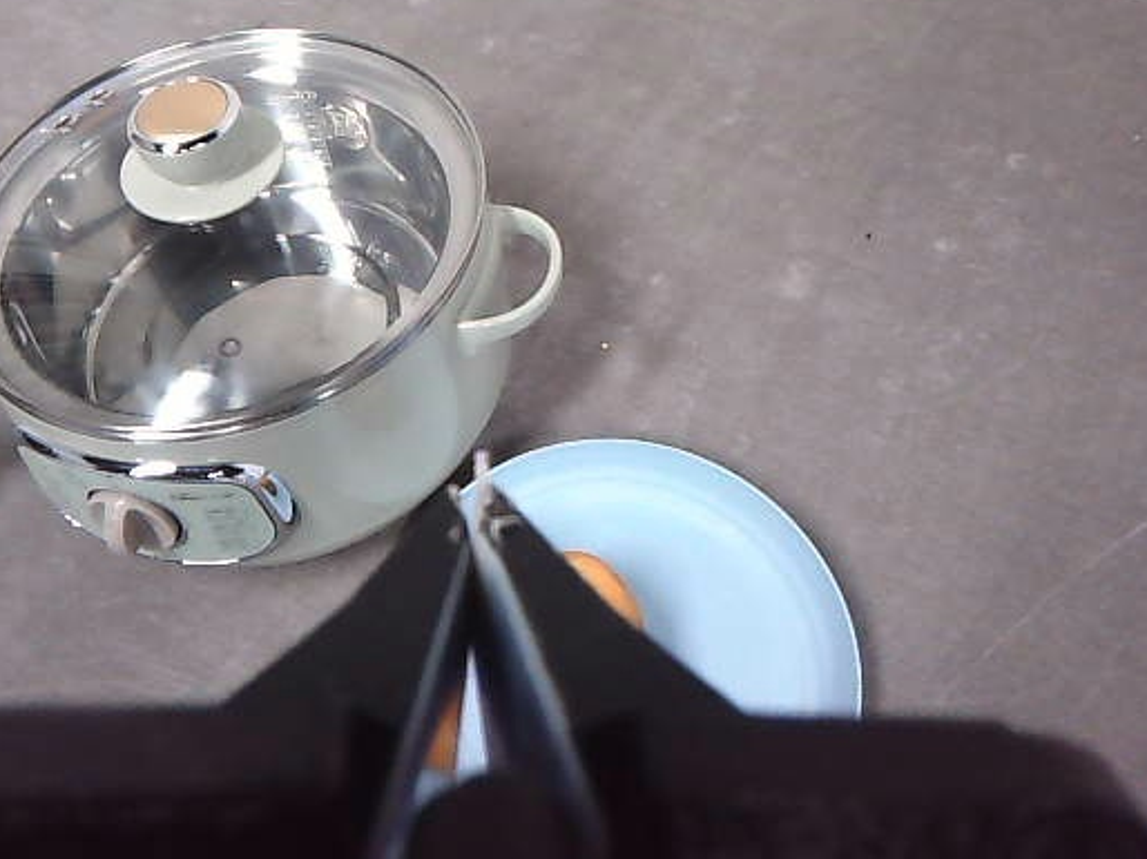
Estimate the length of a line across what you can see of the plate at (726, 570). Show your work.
True span ≈ 16.3 cm
Edge pixels: (576, 442), (860, 704)
Span in pixels = √((860 - 576)² + (704 - 442)²) = 386 px
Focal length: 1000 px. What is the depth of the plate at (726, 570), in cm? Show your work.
Distance from the camera = focal length × true span / span in pixels = 1000 × 16.3 / 386 = 42.2 cm
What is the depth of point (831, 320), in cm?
54.6
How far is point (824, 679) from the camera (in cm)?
42.5
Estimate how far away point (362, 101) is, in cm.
50.5
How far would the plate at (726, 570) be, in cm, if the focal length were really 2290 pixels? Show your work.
Distance from the camera = focal length × true span / span in pixels = 2290 × 16.3 / 386 = 96.7 cm
